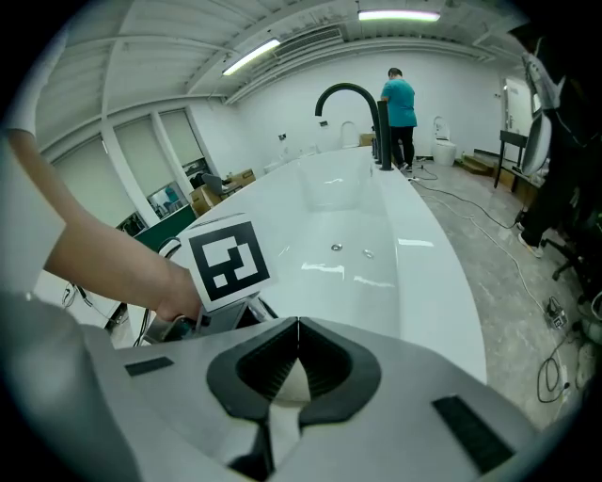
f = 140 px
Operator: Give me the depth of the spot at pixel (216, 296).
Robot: 3.7 in
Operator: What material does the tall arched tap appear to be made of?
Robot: The tap appears to be made of metal with a dark finish.
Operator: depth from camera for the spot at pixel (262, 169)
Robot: 151.9 in
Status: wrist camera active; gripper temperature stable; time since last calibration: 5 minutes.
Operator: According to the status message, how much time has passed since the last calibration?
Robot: The last calibration was 5 minutes ago.
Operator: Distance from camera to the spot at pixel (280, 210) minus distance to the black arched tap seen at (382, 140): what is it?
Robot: 25.7 in
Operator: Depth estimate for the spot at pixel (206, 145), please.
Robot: 93.0 in
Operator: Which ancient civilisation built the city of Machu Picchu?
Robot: The Inca civilisation
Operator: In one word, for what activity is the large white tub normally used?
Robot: Bathing
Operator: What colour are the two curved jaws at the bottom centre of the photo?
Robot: Black
